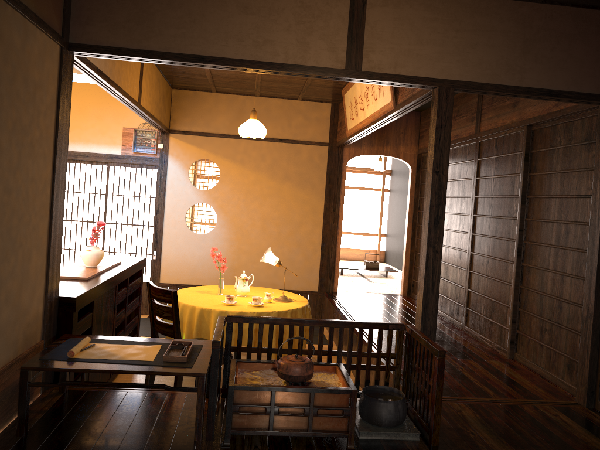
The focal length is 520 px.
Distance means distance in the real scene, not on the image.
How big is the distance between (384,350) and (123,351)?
2.37 meters

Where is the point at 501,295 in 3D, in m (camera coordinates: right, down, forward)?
(1.82, 0.77, 4.68)

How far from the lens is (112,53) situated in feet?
10.1

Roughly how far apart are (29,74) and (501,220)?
3951 mm

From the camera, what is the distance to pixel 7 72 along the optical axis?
2.36 m

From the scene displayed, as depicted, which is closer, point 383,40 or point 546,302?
point 383,40

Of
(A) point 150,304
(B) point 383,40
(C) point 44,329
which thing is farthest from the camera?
(A) point 150,304

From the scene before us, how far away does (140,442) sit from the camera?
251 cm

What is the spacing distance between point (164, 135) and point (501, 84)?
4.75 metres

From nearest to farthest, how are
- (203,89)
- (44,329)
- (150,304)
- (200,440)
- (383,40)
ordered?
(200,440)
(44,329)
(383,40)
(150,304)
(203,89)

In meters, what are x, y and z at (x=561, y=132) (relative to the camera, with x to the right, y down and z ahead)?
(2.02, -0.60, 4.02)

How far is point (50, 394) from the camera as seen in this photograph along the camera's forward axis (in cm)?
301

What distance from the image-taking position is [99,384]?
252cm

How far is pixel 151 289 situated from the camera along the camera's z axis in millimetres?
3939

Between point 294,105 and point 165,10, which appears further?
point 294,105

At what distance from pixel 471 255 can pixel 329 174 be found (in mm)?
2443

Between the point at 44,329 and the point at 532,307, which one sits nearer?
the point at 44,329

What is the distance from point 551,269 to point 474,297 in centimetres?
129

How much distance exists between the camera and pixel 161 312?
3.83 meters

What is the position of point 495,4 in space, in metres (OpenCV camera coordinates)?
(1.24, -1.31, 3.30)

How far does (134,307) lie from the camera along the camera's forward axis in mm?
5033

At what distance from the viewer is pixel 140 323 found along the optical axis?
648 centimetres

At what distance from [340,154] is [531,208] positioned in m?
3.18
